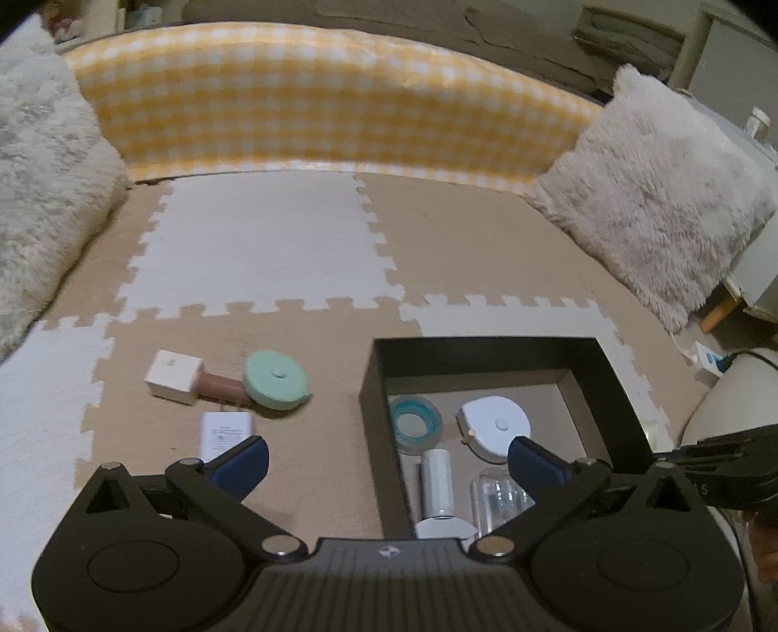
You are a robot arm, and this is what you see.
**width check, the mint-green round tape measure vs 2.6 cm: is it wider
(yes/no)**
Yes.

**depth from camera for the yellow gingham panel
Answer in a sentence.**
The z-distance from the camera to the yellow gingham panel is 39.1 cm.

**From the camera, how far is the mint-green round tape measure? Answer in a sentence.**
The distance between the lens and the mint-green round tape measure is 25.0 cm.

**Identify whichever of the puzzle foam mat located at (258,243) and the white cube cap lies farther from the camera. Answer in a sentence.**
For the puzzle foam mat versus the white cube cap, the deeper object is the puzzle foam mat.

